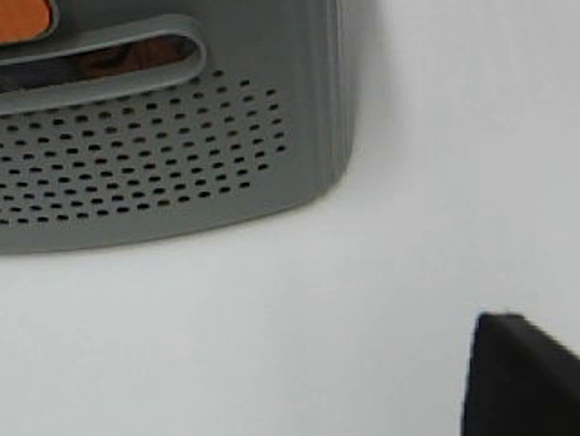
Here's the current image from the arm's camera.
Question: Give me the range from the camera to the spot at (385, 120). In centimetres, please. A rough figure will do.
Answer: It's about 50 cm away.

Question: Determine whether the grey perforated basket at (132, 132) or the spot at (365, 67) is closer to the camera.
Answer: The grey perforated basket at (132, 132) is closer.

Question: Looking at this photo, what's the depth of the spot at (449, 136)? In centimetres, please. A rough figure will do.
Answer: It's about 49 cm away.

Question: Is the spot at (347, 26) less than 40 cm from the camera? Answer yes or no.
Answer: No

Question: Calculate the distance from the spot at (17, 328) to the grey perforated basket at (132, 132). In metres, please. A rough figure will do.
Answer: About 0.13 m, straight-line.

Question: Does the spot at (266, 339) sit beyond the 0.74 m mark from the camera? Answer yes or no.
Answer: No

